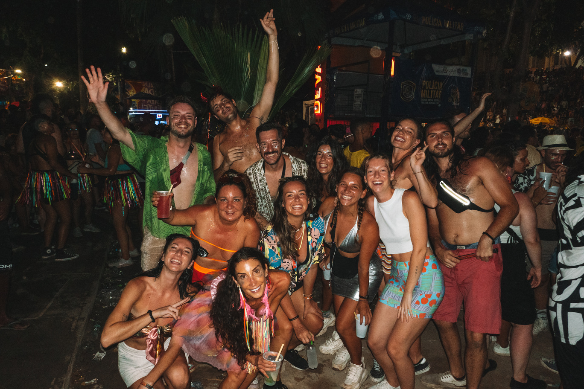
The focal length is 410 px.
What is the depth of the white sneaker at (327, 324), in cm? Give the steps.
Edge pixels: (328, 311), (320, 335)
Real size parallel to the image plane ~ 20.4 cm
Size in pixels = sqrt((328 - 320)**2 + (335 - 311)**2) = 25 px
Distance = focal length * real size / size in pixels = 410 * 20.4 / 25 = 334.6 cm
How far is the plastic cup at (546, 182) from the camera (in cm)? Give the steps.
Edge pixels: (545, 172), (545, 189)
Real size parallel to the image plane ~ 12.2 cm
Size in pixels = 189 - 172 = 17 px
Distance = focal length * real size / size in pixels = 410 * 12.2 / 17 = 294.2 cm
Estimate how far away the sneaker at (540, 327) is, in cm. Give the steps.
Edge pixels: (537, 317), (537, 335)
Real size parallel to the image plane ~ 14.7 cm
Size in pixels = 335 - 317 = 18 px
Distance = focal length * real size / size in pixels = 410 * 14.7 / 18 = 334.8 cm
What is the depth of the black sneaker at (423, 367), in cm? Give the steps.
Edge pixels: (414, 374), (429, 363)
Real size parallel to the image plane ~ 12.0 cm
Size in pixels = sqrt((429 - 414)**2 + (374 - 363)**2) = 19 px
Distance = focal length * real size / size in pixels = 410 * 12.0 / 19 = 258.9 cm
